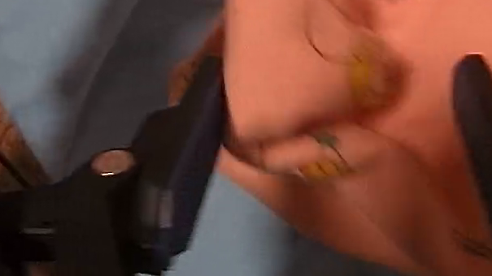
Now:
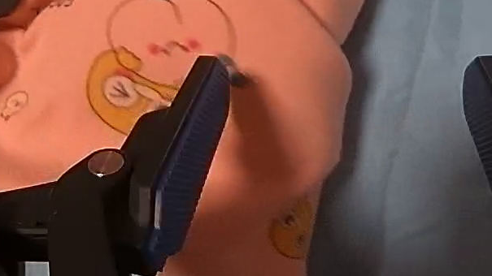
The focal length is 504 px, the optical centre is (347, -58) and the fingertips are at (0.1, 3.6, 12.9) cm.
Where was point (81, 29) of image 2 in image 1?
[489, 22]
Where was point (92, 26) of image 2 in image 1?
out of view
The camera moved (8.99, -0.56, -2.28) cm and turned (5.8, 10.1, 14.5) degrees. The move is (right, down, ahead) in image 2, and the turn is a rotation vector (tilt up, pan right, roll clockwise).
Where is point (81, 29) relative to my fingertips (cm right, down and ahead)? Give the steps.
In image 1: (489, 22)
Lens distortion: too large to triangulate
Depth ≈ 13.3 cm
Right of the camera ≈ -7.9 cm
Down from the camera ≈ 2.6 cm
Offset = (right, down, depth) - fingertips = (-7.9, 2.6, 13.3) - (0.1, 3.6, 12.9) = (-8.0, -1.0, 0.4) cm
Is that point where the fingertips would close? no
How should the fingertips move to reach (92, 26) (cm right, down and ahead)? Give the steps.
In image 1: out of view, so can't triangulate
Depth ≈ 13.4 cm
Right of the camera ≈ -7.5 cm
Down from the camera ≈ 2.5 cm
Offset = (right, down, depth) - fingertips = (-7.5, 2.5, 13.4) - (0.1, 3.6, 12.9) = (-7.6, -1.1, 0.5) cm
Is that point where the fingertips would close? no
